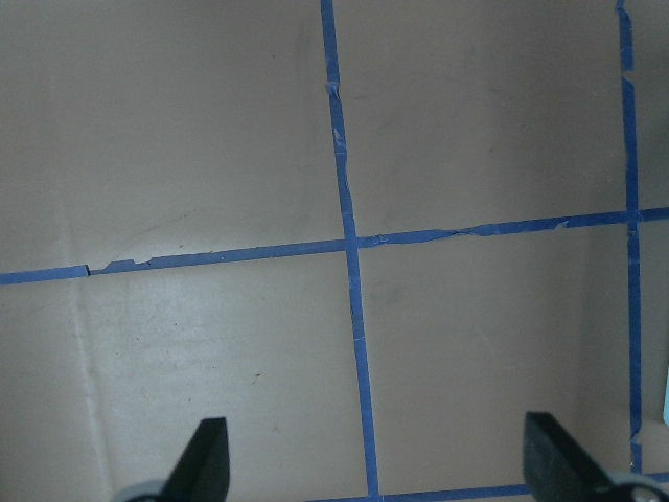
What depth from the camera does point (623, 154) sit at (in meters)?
0.399

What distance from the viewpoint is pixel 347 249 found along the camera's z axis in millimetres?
416

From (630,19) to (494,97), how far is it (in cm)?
12.3

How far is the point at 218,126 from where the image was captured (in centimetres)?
40.5

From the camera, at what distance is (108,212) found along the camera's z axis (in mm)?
417

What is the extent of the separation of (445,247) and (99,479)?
15.20 inches

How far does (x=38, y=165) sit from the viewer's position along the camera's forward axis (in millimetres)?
413

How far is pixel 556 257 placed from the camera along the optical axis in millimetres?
413

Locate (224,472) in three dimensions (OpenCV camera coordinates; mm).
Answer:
(-34, 65, 140)

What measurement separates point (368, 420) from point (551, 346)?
6.88 inches

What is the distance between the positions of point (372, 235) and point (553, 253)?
0.508 ft

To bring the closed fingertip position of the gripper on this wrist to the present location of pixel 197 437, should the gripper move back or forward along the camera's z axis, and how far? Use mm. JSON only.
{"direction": "back", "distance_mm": 29}

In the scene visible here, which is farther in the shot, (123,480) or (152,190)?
(123,480)

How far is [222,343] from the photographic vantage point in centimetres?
43.1

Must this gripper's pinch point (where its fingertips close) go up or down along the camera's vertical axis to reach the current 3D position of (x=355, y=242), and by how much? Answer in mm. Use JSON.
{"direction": "up", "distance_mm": 65}

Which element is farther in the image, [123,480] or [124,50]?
[123,480]

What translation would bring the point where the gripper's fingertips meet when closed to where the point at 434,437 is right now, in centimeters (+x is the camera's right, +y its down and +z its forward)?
(7.4, 11.2, 27.8)

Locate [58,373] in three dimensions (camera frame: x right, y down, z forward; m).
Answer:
(-0.258, 0.115, 0.438)

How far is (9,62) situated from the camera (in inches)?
15.83

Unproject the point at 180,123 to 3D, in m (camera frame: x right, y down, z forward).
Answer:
(-0.135, -0.104, 0.406)

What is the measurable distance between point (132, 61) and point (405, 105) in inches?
9.02

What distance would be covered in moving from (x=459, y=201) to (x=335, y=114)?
12.7 cm

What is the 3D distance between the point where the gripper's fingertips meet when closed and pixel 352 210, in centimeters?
26.8

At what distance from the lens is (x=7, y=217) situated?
0.420 meters

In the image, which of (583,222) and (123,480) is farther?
(123,480)
